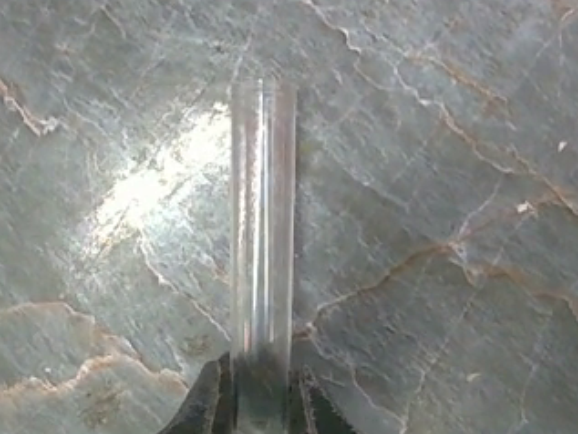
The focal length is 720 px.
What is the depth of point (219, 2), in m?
0.14
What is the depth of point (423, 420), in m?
0.15
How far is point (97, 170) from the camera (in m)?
0.15
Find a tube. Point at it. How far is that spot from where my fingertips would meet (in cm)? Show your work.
Where the fingertips would meet: pixel (260, 380), depth ≈ 14.9 cm
Tube: pixel (263, 146), depth ≈ 14.7 cm
Ahead = object depth − fingertip depth = 14.7 − 14.9 = -0.2 cm
Right of the fingertips ≈ 0.1 cm
Down from the fingertips ≈ -4.8 cm
Distance = √(ahead² + right² + down²) = √((-0.2)² + 0.1² + (-4.8)²) = 4.8 cm
